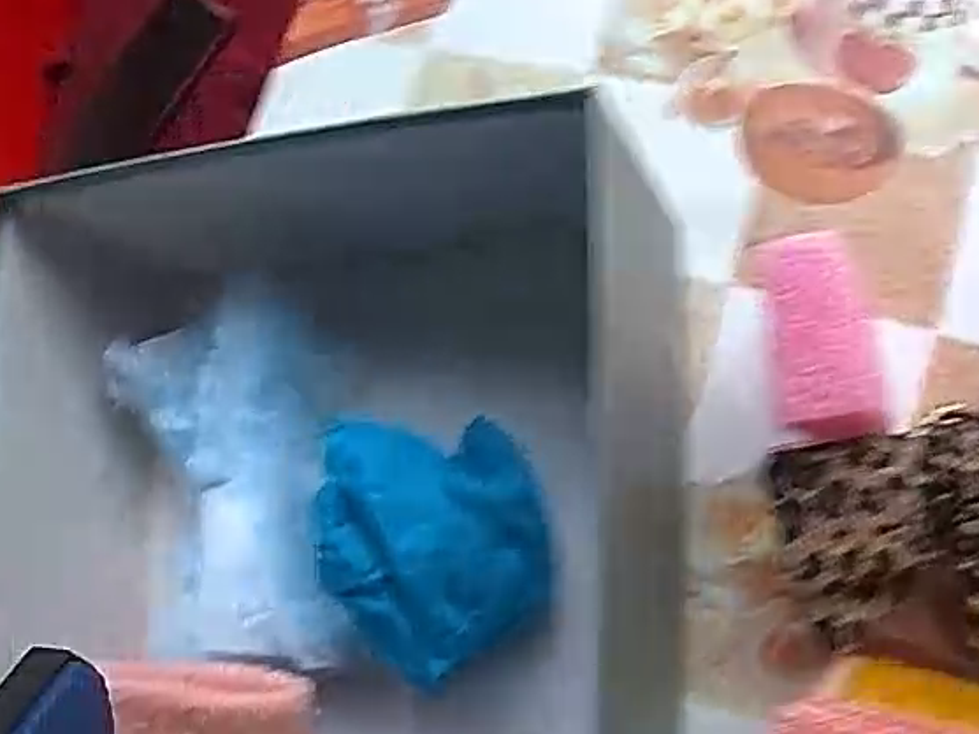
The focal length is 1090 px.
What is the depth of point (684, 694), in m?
0.313
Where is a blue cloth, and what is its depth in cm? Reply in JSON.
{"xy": [429, 545], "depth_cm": 28.1}
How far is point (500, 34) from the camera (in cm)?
38.1
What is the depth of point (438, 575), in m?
0.283
